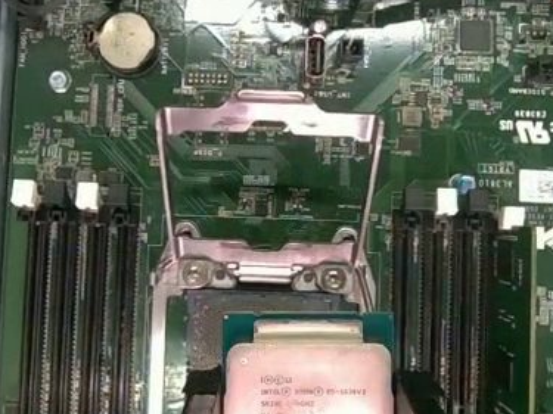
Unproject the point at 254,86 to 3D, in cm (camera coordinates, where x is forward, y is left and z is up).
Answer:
(20.5, 0.8, 4.3)

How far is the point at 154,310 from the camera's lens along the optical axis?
20.3cm

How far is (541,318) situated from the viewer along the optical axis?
20.5cm

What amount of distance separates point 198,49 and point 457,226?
0.109 meters

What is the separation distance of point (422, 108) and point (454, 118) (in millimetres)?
12

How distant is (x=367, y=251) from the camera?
20.5 cm

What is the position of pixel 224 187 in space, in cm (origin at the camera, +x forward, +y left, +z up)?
(20.4, 1.8, 0.7)

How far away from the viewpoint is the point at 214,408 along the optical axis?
0.131 metres

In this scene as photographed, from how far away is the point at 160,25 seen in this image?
204 millimetres

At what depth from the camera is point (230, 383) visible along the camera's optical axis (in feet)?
0.485

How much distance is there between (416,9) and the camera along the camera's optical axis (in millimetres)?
205

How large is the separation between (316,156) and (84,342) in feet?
0.334

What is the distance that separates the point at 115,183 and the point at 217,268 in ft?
0.146

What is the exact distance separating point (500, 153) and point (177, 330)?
12.9cm

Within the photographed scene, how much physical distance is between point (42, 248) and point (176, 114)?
80mm

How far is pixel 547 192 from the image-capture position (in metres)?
0.205

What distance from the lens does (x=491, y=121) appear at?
0.205m

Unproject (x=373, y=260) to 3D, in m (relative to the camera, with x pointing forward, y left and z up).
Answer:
(0.205, -0.034, -0.018)
